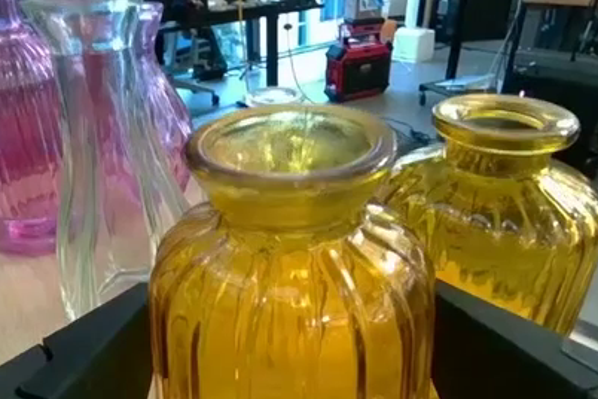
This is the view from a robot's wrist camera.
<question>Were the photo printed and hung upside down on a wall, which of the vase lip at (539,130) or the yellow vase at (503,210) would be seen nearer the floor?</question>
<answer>the vase lip</answer>
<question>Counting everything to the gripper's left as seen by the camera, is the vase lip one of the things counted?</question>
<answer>no</answer>
